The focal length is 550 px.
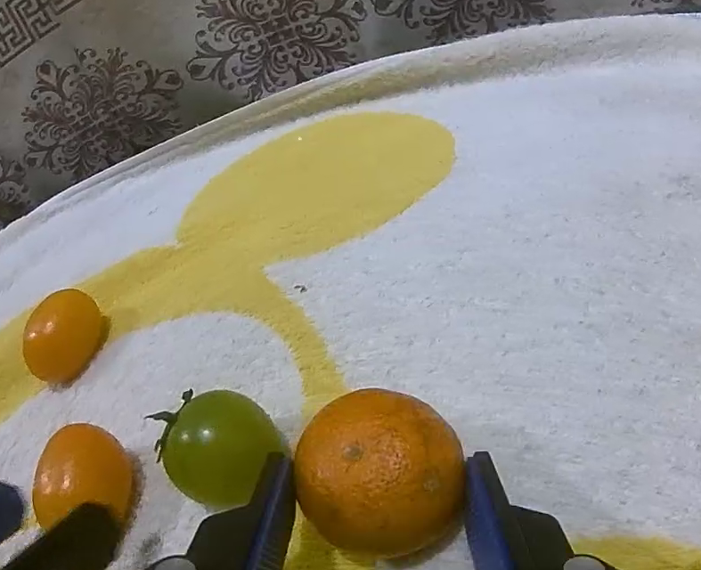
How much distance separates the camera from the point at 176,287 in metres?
0.241

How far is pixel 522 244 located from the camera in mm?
181

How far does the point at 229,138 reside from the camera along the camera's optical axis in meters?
0.356

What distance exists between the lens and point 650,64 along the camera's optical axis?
0.735ft

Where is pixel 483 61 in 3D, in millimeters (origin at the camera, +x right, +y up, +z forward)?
(73, 127, 284)

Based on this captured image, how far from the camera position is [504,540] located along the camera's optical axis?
0.277 ft

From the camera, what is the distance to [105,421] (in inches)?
7.80

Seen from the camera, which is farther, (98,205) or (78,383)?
(98,205)

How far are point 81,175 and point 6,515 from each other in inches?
15.86

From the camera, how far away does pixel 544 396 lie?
13.7 cm

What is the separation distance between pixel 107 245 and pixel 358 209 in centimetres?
16.7

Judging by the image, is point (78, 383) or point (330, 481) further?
point (78, 383)

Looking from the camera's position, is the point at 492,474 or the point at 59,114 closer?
the point at 492,474

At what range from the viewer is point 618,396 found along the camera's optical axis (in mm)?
127

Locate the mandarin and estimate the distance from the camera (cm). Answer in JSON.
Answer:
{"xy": [379, 472], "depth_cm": 10.7}

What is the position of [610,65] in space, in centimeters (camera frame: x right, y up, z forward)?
(13.0, 11.4, 24.1)

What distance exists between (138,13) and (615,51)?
1.073 feet

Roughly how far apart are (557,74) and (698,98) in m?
0.083
